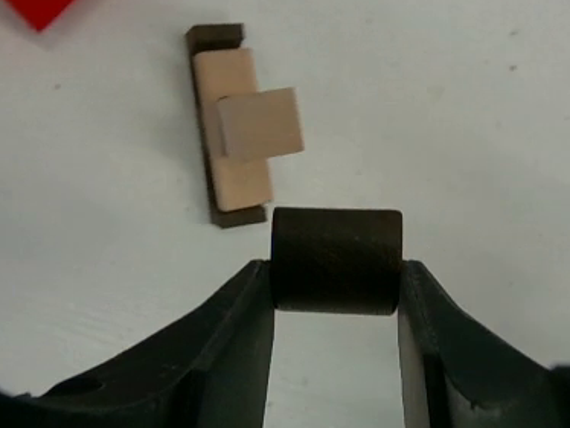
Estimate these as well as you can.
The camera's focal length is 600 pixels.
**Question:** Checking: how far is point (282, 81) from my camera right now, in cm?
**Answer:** 39.9 centimetres.

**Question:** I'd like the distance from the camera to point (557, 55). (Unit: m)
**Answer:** 0.471 metres.

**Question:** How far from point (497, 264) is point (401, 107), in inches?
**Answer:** 6.2 inches.

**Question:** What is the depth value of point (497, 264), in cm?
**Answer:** 47.5 centimetres.

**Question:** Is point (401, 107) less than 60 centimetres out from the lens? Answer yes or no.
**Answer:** Yes.

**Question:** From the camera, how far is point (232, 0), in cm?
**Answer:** 38.3 centimetres.

